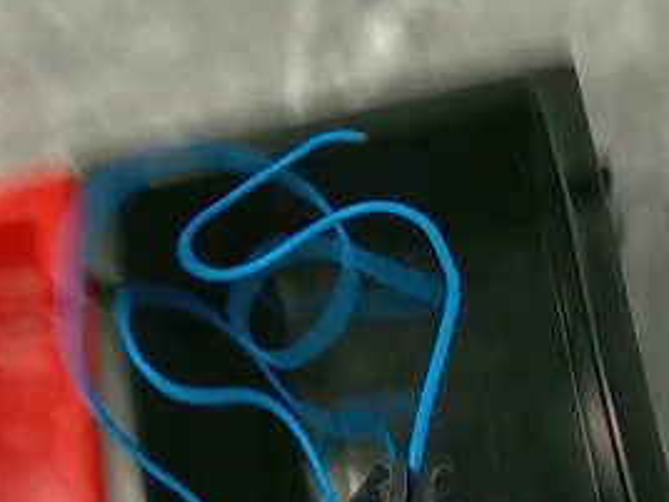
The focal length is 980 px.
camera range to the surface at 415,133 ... 0.23 meters
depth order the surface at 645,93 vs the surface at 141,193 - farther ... the surface at 645,93
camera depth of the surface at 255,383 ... 0.29 meters
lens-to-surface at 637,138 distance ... 0.30 meters
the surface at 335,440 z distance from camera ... 0.29 meters
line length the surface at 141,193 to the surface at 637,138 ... 0.15 meters
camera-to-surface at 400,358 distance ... 0.29 meters
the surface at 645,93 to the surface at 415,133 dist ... 0.10 meters
